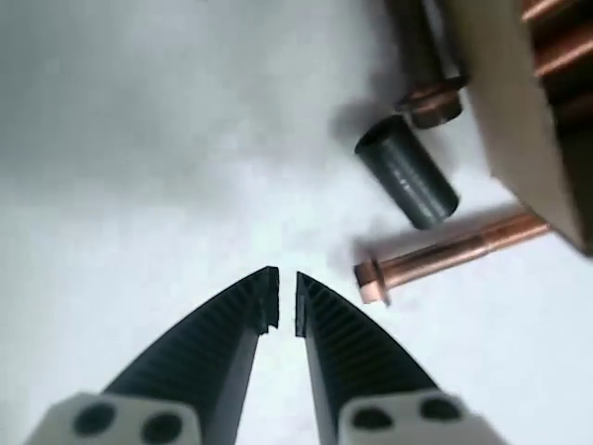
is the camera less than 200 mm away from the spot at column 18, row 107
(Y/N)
Y
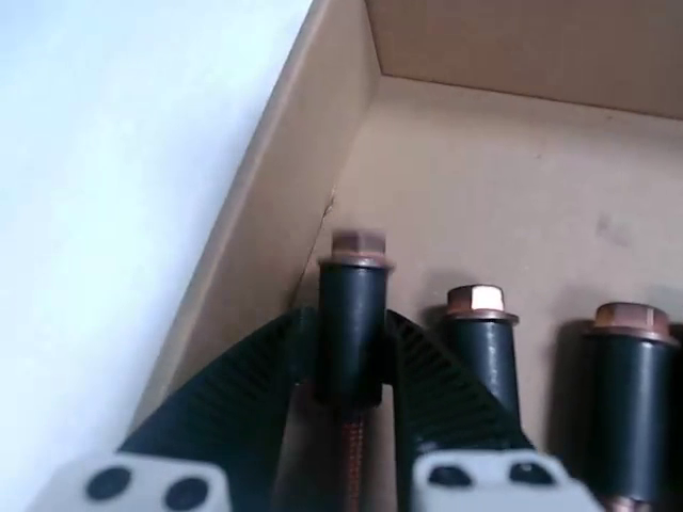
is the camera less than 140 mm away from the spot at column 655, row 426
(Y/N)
Y
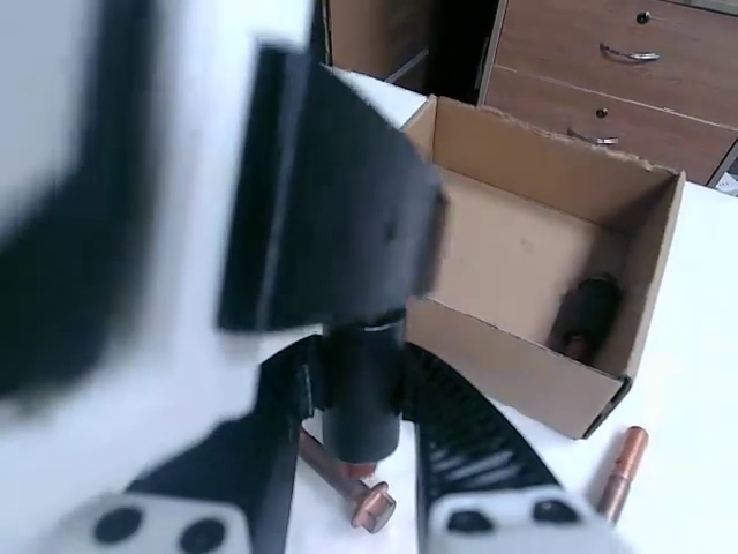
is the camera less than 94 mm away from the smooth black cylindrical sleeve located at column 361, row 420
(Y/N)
N
